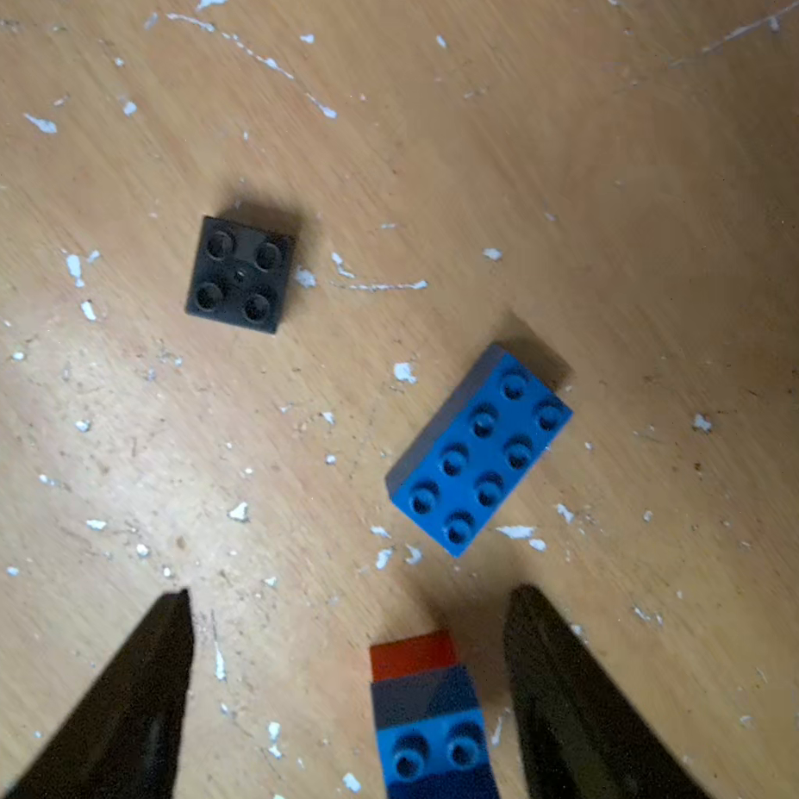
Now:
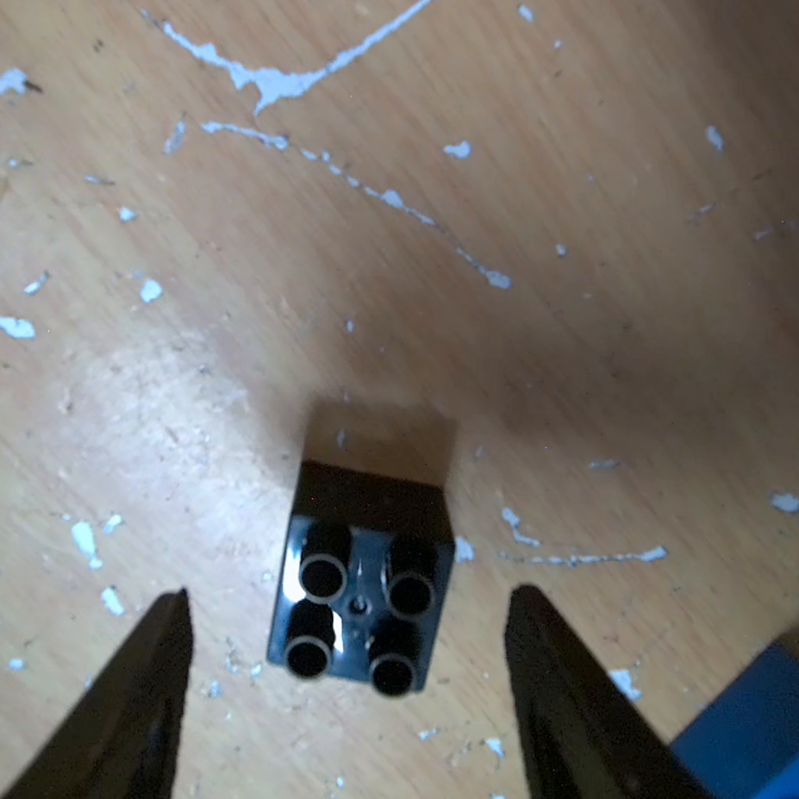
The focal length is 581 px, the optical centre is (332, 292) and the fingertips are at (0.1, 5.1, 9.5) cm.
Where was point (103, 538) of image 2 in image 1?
[87, 266]
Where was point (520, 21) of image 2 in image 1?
out of view
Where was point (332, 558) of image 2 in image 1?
[223, 233]
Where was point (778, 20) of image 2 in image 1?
out of view
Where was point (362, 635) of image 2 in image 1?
[242, 293]
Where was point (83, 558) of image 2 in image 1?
[72, 279]
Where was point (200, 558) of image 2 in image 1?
[147, 281]
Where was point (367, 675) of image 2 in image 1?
[243, 309]
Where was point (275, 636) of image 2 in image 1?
[189, 291]
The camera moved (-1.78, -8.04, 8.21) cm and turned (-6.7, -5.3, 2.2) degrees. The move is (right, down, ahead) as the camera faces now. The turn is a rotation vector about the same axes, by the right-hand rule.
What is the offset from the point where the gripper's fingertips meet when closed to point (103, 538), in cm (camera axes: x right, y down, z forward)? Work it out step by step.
Match in image 1: (87, 266)
Lens distortion: small
Without the rotation = (87, 266) rotated by (6.7, 5.3, -2.2) degrees = (144, 208)
Disparity in y = 208 - 538 = -330 px
Pixels from centre = 208 - 292 = -84 px
Depth = (focal length * move down - pixels from centre * move ahead) / disparity = (581 * (-8.04) - (-84) * 8.21) / (-330) = (-4671.24 - (-689.64)) / (-330) = -3981.6 / (-330) = 12.1 cm
Right of the camera ~ -4.8 cm
Down from the camera ~ 4.8 cm
From the fingertips = (right, down, depth) - fingertips = (-4.8, 4.8, 12.1) - (0.1, 5.1, 9.5) = (-4.9, -0.3, 2.6) cm
Between the fingers? no
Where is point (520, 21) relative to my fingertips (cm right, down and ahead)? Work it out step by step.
Match in image 1: out of view, so can't triangulate
Depth ~ 10.4 cm
Right of the camera ~ 3.3 cm
Down from the camera ~ -4.5 cm
From the fingertips = (right, down, depth) - fingertips = (3.3, -4.5, 10.4) - (0.1, 5.1, 9.5) = (3.2, -9.6, 0.9) cm
Between the fingers? no
